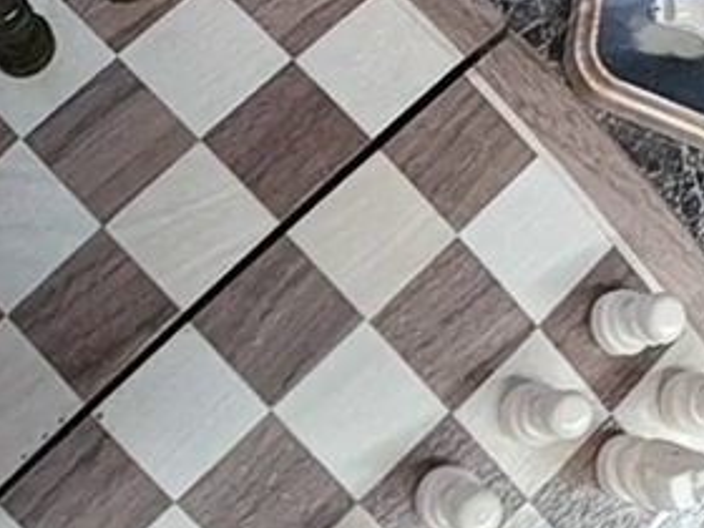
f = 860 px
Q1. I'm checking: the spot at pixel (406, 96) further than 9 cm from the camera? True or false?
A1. true

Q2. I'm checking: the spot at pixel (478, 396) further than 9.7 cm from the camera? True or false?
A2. true

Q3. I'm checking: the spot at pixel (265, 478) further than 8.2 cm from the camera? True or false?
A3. true

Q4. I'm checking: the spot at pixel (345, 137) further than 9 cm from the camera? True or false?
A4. true

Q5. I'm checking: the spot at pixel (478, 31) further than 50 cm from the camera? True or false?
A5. false

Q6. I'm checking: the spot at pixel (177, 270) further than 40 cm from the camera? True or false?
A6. false

